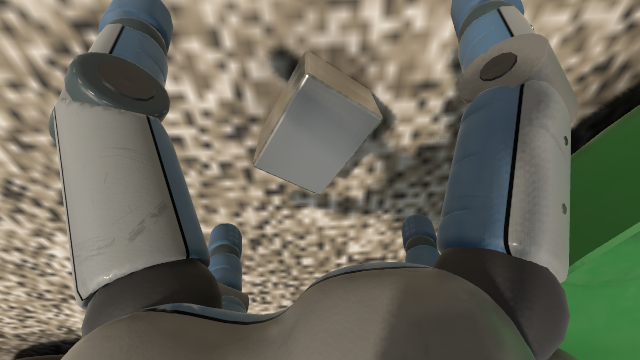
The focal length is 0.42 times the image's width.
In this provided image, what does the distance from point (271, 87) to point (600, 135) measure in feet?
0.797

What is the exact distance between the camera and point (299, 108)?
0.580 ft

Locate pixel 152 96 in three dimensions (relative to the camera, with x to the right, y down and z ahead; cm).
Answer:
(-4.3, -2.1, 7.2)

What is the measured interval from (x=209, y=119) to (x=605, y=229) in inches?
10.61

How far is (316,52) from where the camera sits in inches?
8.01

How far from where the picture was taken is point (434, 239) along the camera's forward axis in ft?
0.573

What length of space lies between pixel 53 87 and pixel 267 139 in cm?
17.0

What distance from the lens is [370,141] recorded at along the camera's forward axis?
0.831ft

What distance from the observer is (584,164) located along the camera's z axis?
194 mm

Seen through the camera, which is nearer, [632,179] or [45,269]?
[632,179]

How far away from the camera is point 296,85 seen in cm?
17.3

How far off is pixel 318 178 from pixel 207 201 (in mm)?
140

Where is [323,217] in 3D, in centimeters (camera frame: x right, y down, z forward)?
(0.4, 4.2, 31.3)

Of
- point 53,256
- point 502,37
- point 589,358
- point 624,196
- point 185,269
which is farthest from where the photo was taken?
point 589,358

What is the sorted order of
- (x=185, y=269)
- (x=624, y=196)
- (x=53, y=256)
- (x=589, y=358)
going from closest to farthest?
1. (x=185, y=269)
2. (x=624, y=196)
3. (x=53, y=256)
4. (x=589, y=358)

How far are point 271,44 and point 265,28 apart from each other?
1.1 cm

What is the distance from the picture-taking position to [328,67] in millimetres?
198

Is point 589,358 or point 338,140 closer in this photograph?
point 338,140

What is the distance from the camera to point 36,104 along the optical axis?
0.715 feet

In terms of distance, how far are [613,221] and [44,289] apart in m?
0.585

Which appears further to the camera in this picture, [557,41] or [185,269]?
[557,41]

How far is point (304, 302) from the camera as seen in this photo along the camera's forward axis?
3.6 centimetres

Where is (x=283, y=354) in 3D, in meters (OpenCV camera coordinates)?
(-0.004, 0.020, 0.032)
